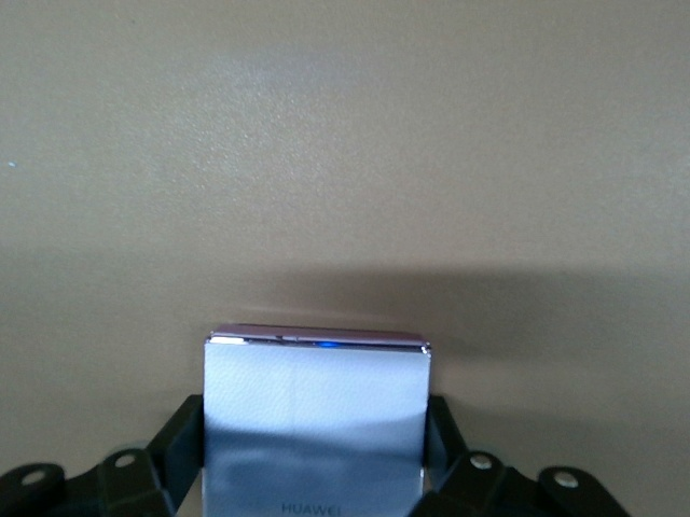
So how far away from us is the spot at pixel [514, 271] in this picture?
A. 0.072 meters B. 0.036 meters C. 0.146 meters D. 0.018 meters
C
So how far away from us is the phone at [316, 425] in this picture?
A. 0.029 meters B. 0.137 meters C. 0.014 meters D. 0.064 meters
B
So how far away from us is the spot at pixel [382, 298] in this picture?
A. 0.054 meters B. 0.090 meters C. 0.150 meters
C
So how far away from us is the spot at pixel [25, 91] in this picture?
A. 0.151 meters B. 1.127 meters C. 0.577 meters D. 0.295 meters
A
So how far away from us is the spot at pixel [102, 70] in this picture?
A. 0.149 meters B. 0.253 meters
A
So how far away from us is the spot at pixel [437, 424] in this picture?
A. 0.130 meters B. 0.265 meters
A
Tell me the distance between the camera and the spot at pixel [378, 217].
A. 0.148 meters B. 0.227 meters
A
